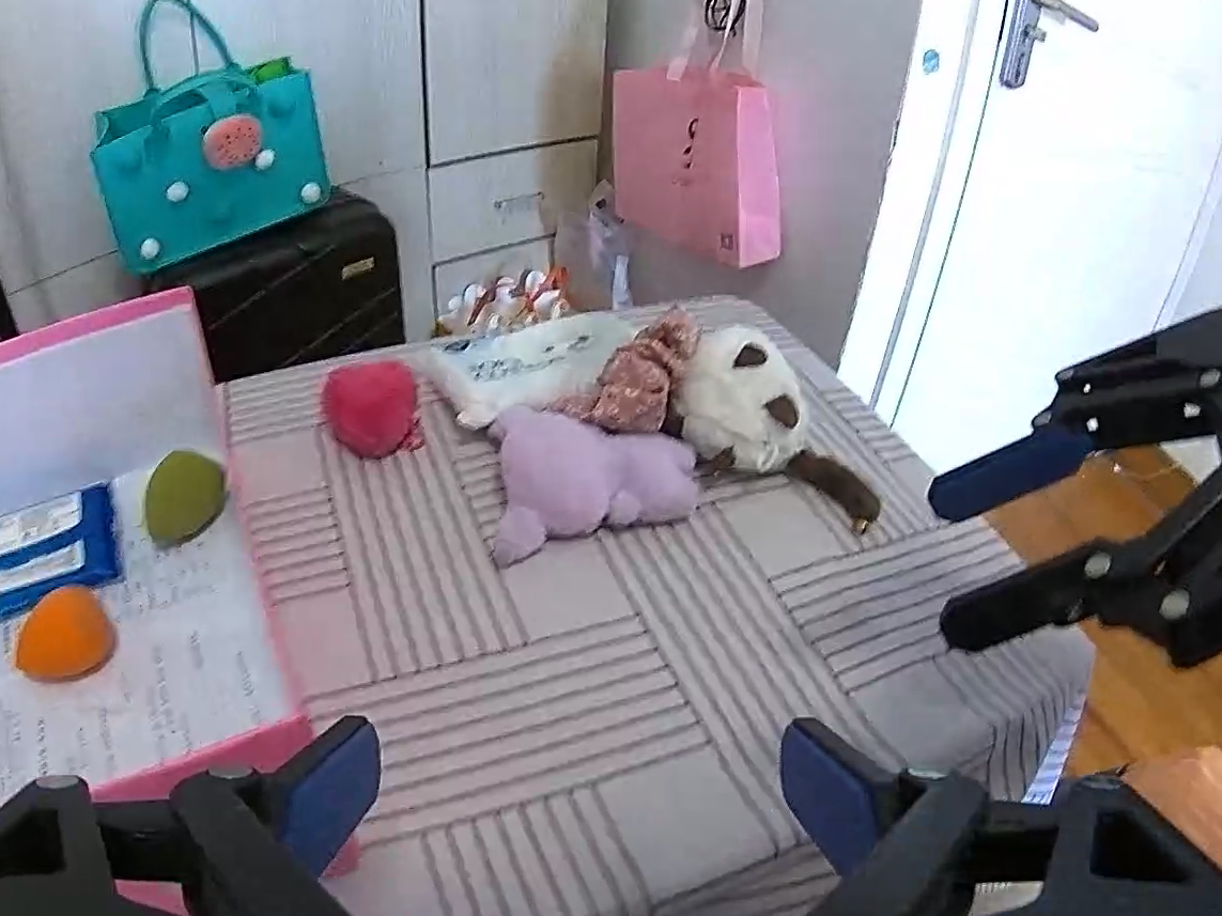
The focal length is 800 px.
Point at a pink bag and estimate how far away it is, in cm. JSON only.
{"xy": [695, 134], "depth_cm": 99.8}
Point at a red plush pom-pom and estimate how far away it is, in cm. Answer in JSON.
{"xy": [368, 399], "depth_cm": 43.2}
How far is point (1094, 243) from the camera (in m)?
1.047
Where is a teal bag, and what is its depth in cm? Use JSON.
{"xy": [202, 162], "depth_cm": 81.8}
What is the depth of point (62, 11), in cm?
69.5
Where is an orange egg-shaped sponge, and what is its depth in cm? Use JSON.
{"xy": [65, 640], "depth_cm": 30.6}
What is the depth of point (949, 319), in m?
1.035
